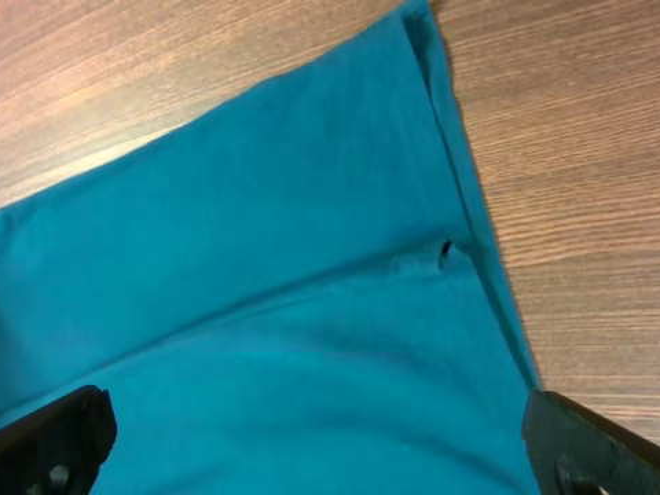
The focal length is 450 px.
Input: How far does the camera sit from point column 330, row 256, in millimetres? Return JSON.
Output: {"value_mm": 304}
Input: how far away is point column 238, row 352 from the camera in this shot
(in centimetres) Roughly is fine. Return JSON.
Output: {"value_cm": 33}
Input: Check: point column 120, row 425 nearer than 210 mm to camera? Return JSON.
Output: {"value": false}
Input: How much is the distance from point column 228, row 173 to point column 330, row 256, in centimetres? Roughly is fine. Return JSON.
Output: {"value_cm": 10}
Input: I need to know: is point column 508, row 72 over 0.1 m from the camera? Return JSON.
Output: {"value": true}
